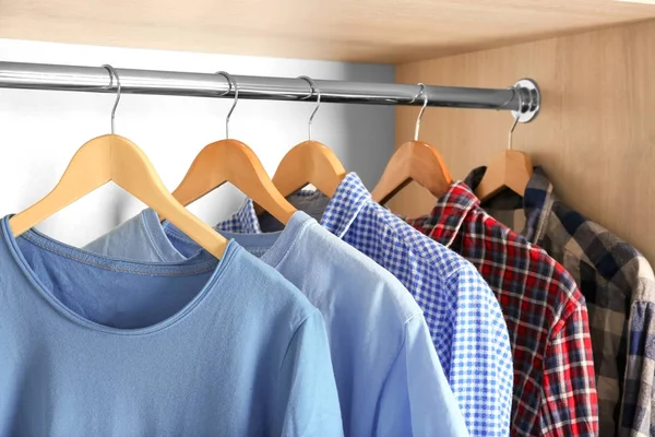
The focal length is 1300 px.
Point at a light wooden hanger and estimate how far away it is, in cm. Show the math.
Location: (127, 177)
Edge pixels: (63, 173), (225, 240)
Apparent size = √((225 − 63)² + (240 − 173)²) = 175 px
Actual size ≈ 23.1 cm
Distance = focal length × actual size / apparent size = 1300 × 23.1 / 175 = 171.6 cm
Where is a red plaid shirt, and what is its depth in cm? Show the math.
Location: (526, 316)
Edge pixels: (456, 182), (590, 434)
Apparent size = √((590 − 456)² + (434 − 182)²) = 285 px
Actual size ≈ 41.4 cm
Distance = focal length × actual size / apparent size = 1300 × 41.4 / 285 = 188.8 cm
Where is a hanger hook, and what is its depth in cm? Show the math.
Location: (117, 90)
Edge pixels: (112, 67), (112, 133)
Apparent size = 133 − 67 = 66 px
Actual size ≈ 9.0 cm
Distance = focal length × actual size / apparent size = 1300 × 9.0 / 66 = 177.3 cm
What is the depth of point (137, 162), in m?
1.713
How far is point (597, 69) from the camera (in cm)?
195.7
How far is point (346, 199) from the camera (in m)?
1.850
